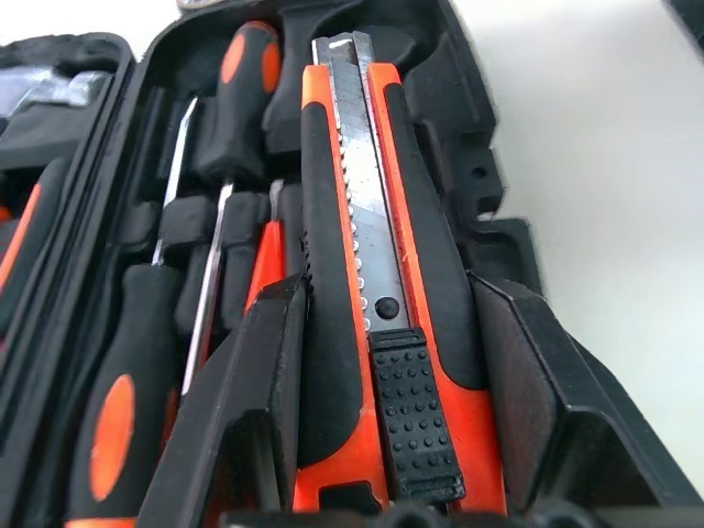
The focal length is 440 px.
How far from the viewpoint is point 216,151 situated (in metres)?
0.163

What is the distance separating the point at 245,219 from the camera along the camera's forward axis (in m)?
0.147

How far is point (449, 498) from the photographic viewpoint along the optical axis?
0.070 m

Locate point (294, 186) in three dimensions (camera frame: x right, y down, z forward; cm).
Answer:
(-2.0, -2.8, 15.2)

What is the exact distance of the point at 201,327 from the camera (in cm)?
13.4

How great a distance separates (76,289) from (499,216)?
147mm

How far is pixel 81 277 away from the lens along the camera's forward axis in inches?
5.56

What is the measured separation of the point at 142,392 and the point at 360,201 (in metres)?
0.082

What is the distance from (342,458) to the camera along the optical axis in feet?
0.243

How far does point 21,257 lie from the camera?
14.9 cm

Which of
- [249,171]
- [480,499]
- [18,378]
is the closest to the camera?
[480,499]

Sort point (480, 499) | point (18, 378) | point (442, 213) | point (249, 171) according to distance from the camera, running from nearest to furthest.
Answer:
1. point (480, 499)
2. point (442, 213)
3. point (18, 378)
4. point (249, 171)

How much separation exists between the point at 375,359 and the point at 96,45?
0.709ft

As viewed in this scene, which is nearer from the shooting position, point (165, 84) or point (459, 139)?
point (459, 139)

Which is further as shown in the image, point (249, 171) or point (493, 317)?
point (249, 171)

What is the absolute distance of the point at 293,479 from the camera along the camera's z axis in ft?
0.226

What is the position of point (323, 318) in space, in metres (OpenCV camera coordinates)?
(-0.005, 0.011, 0.088)

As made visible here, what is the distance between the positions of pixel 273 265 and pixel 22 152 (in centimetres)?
13.0

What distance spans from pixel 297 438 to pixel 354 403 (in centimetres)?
1.2

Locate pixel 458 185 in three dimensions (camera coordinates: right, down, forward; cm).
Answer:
(3.3, -2.5, 13.6)

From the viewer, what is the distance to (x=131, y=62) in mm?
199

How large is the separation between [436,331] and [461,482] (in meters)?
0.027

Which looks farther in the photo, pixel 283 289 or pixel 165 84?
pixel 165 84
